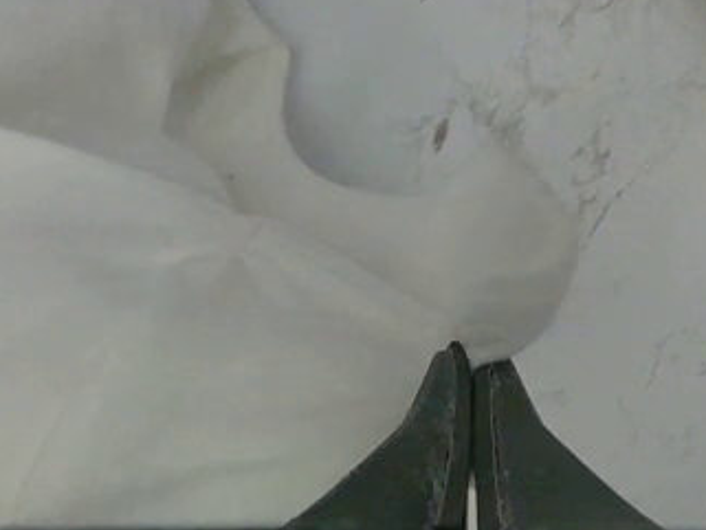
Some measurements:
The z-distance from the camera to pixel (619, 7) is 14 inches.
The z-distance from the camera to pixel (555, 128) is 14 inches.
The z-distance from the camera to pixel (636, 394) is 15 inches.
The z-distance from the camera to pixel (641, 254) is 15 inches.
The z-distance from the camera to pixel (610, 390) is 15 inches.
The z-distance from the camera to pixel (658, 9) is 14 inches.
